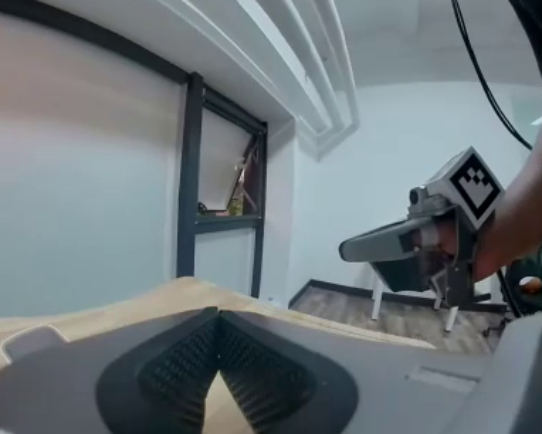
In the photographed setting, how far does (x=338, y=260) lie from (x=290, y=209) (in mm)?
1180

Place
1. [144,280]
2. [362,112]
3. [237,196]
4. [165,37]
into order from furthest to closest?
[362,112], [237,196], [144,280], [165,37]

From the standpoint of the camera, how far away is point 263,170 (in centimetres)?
195.4

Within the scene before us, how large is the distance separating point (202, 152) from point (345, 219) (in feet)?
6.207

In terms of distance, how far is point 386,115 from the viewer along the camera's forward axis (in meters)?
2.368

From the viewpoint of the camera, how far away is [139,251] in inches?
36.51

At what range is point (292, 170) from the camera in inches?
73.30

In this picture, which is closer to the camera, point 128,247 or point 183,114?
point 128,247

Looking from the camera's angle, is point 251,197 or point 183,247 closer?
point 183,247

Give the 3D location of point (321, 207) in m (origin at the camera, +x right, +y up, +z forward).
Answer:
(0.630, 0.112, 2.720)

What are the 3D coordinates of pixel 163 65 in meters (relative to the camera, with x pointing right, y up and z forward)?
(-0.532, 0.820, 0.887)

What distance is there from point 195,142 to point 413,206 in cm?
110.8

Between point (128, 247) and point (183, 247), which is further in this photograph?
point (183, 247)

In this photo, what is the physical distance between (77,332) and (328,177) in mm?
2721

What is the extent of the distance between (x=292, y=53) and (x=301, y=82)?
396 mm

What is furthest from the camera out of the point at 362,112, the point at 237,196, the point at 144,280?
the point at 362,112

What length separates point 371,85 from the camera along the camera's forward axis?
2405mm

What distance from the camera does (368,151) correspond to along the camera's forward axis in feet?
8.147

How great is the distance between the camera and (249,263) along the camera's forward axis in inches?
78.15

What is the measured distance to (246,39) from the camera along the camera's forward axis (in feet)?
3.423

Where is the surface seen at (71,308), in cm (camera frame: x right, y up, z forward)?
(-79.9, -40.9, 60.7)

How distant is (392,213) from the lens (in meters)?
2.413

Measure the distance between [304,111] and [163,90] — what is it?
152.7cm
